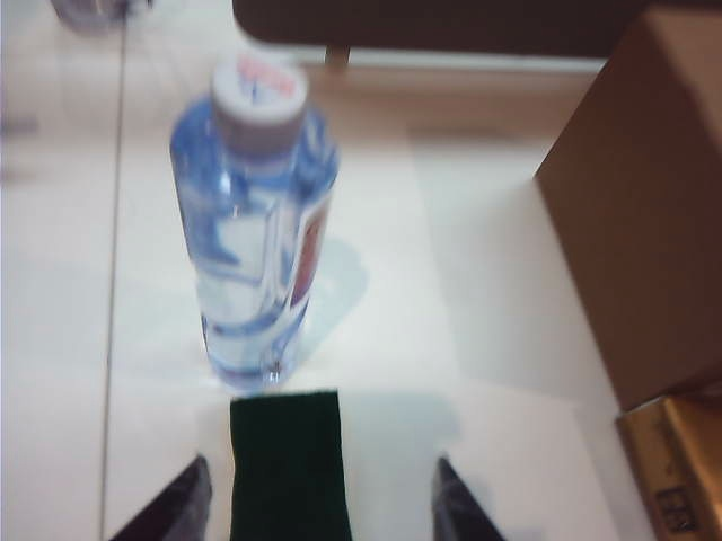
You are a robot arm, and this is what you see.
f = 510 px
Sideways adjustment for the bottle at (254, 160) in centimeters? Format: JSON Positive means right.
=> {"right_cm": -2.9}
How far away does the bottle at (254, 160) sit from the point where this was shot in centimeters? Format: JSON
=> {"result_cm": 16.4}
